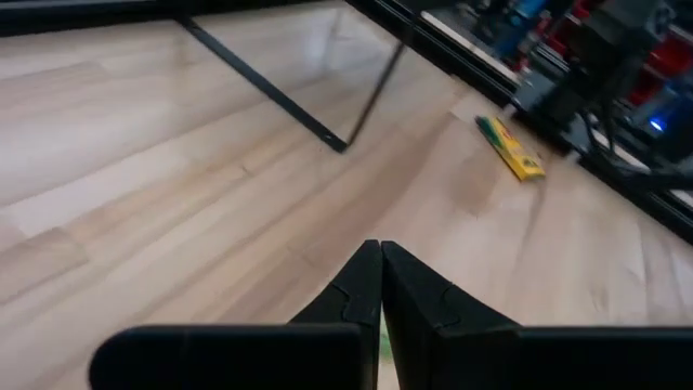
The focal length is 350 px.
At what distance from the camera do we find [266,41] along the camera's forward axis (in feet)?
1.227

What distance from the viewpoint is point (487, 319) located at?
60 millimetres

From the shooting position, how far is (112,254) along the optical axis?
178mm

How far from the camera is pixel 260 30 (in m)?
0.383

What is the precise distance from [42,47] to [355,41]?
328 millimetres

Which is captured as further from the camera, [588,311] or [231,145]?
[588,311]

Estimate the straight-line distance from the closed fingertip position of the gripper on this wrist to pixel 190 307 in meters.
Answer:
0.119

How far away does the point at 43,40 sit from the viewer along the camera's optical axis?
25.3 centimetres

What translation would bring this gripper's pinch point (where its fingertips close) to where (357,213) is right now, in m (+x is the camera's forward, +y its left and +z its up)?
(0.155, 0.004, 0.007)

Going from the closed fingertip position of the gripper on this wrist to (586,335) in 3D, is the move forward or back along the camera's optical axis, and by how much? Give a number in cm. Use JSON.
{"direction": "back", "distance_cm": 7.5}

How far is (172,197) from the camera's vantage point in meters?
0.213

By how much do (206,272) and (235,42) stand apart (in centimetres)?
25.5

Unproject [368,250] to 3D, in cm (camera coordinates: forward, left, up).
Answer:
(9.6, -0.5, -1.4)

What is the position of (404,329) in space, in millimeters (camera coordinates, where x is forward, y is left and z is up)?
(75, -12, -28)

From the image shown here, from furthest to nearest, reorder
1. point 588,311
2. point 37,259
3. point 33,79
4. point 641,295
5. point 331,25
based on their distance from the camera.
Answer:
point 331,25 > point 641,295 > point 588,311 > point 33,79 > point 37,259

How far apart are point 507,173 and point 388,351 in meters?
0.273

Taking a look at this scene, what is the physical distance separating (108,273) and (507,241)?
0.298 m

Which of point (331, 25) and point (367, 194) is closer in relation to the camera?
point (367, 194)

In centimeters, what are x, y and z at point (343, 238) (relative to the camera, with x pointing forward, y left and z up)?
(24.4, 0.4, -2.8)

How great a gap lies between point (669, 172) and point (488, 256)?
35.3 centimetres

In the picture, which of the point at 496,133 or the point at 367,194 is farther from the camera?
the point at 496,133

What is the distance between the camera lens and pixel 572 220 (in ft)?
1.267

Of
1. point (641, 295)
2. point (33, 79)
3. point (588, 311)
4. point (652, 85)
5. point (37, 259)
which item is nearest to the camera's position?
point (37, 259)

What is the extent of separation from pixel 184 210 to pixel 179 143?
58mm

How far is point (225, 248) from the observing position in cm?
20.5

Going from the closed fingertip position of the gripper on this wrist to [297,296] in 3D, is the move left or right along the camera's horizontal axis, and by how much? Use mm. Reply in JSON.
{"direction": "left", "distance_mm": 40}

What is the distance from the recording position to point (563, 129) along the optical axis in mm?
489
